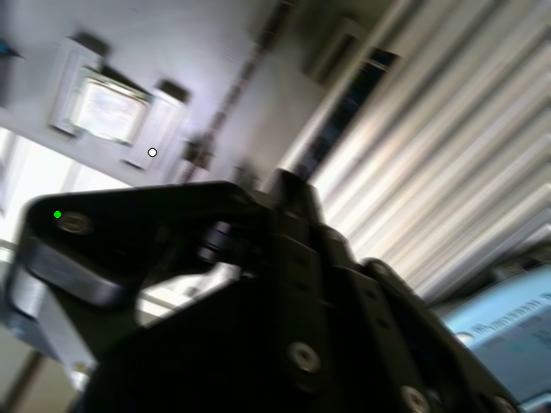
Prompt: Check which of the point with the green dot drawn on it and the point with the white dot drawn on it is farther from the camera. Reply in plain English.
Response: Looks like the point with the white dot drawn on it.

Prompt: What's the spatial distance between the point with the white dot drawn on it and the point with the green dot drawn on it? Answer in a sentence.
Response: I get 14.5 cm.

